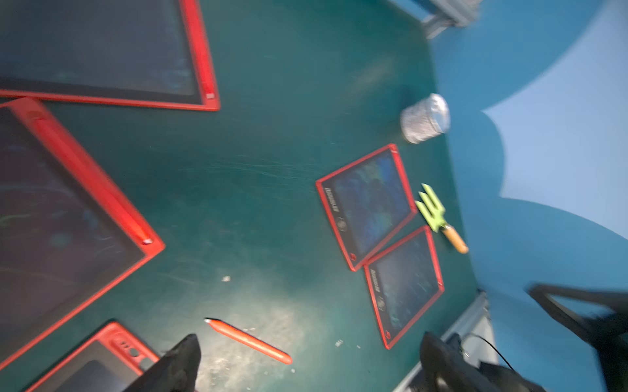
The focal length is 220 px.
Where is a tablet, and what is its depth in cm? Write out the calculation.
Location: (365, 192)
Endpoints: (353, 162), (386, 241)
Span in pixels = sqrt((386 - 353)^2 + (241 - 162)^2) = 86 px
Real span ≈ 14.5 cm
Depth = focal length * real span / span in pixels = 220 * 14.5 / 86 = 37.1 cm
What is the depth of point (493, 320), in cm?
61.6
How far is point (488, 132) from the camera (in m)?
0.541
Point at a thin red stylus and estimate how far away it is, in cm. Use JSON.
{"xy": [217, 324], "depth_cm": 22.6}
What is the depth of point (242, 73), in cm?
26.9
